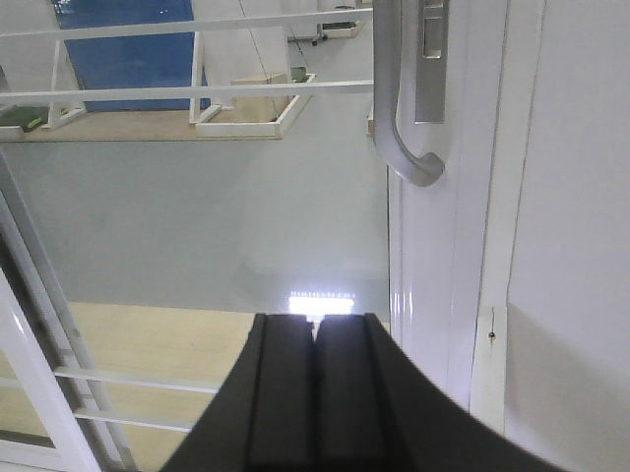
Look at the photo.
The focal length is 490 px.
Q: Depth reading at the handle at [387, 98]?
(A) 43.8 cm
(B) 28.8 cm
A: (A)
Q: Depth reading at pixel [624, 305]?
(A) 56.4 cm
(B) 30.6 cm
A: (A)
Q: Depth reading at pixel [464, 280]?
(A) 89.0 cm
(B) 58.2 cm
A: (B)
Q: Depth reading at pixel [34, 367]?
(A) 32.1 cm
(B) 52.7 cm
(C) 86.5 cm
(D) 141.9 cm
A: (C)
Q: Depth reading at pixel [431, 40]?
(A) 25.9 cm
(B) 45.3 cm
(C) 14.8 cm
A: (B)
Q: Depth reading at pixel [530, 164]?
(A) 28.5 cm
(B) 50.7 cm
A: (B)
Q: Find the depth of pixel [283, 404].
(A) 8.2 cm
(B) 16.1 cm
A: (A)
